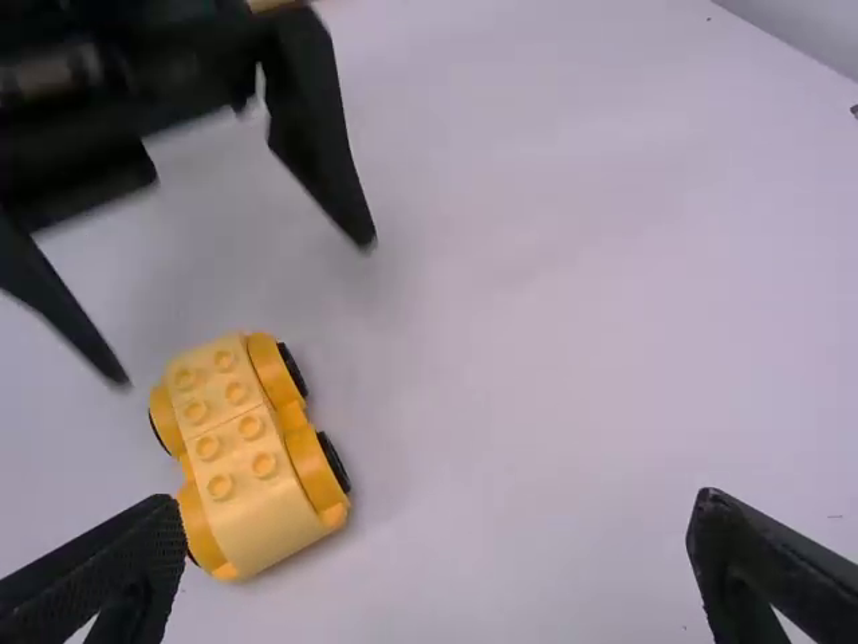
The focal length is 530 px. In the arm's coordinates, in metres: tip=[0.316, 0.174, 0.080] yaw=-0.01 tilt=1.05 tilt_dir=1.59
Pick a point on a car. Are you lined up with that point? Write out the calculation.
Car: pixel (248, 450)
Where the gripper would land, going straight down: (451, 602)
Offset right in the image ~ -0.071 m
Offset up in the image ~ 0.045 m
Image right, in the arm's axes = (cos(yaw), sin(yaw)) = (cos(-0.01), sin(-0.01)) = (1.000, -0.010)
Image up, in the arm's axes = (-sin(yaw), cos(yaw)) = (0.010, 1.000)
Move = offset right * image right + offset up * image up = -0.071 * (1.000, -0.010) + 0.045 * (0.010, 1.000) = (-0.071, 0.046) m
Target = tip + move = (0.316, 0.174) + (-0.071, 0.046) = (0.245, 0.220) m
Distance to move = sqrt((-0.071)**2 + 0.046**2) = 0.085 m
Lined up (within 0.02 m)? 0.085 >= 0.02, so no
